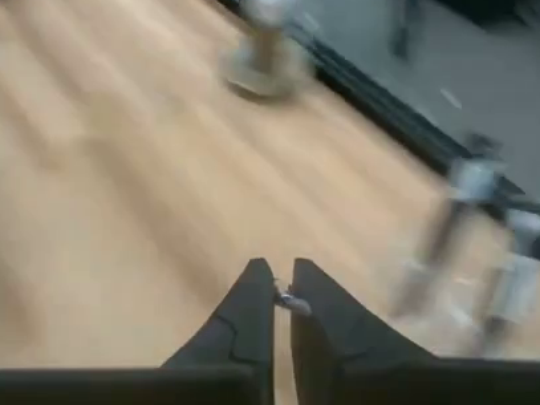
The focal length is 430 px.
Distance of point (315, 280) from camera < 20 cm? Answer yes or no.
Yes.
camera to point (423, 170) distance pls
Answer in cm. Round it.
46 cm.
Check whether the distance from the camera to point (84, 85) is below 23 cm. Answer yes or no.
No.
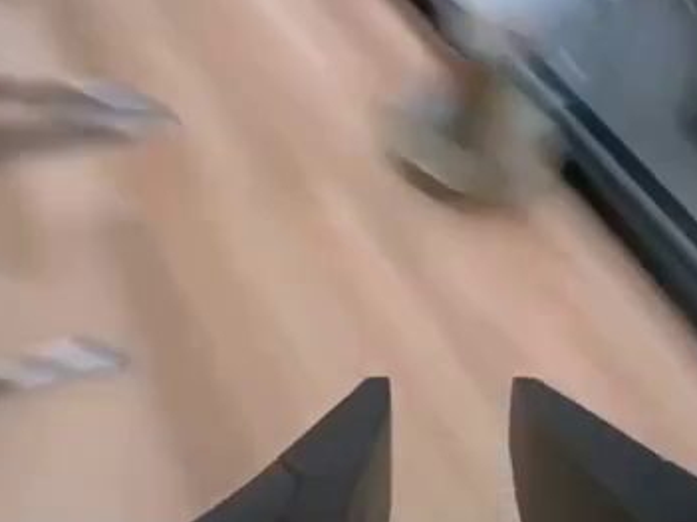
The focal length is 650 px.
Distance of point (592, 257) from camera < 50 cm? Answer yes or no.
Yes.
camera to point (94, 171) distance pls
Answer in cm. Round it.
37 cm.
Check whether the distance from the camera to point (594, 229) is below 90 cm. Answer yes or no.
Yes.
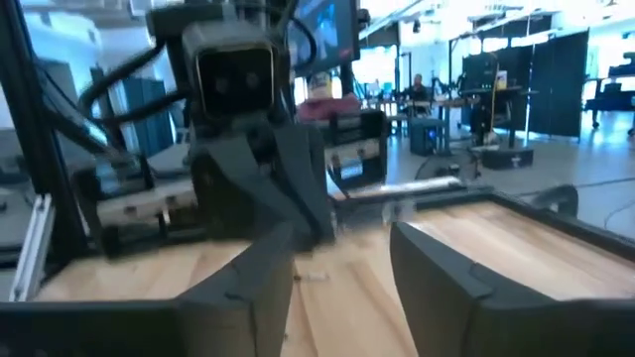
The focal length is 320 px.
Distance of point (545, 33) from camera < 700 cm? Answer yes or no.
Yes.
camera to point (414, 222) distance pls
Answer in cm. Round it.
53 cm.
Check whether the distance from the camera to point (63, 162) is below 20 cm. Answer yes or no.
No.
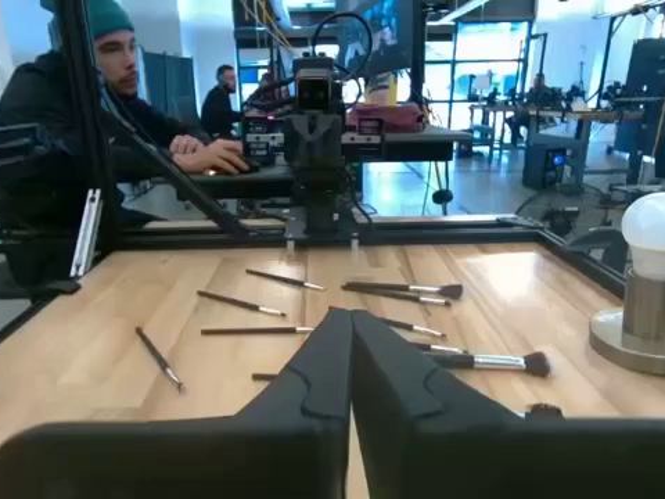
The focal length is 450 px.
Distance of point (532, 262) from camera < 200 cm? Answer yes or no.
Yes.
camera to point (270, 354) distance pls
Answer in cm. Round it.
45 cm.
Check whether the distance from the camera to point (93, 250) is below 100 cm. Answer yes or no.
Yes.
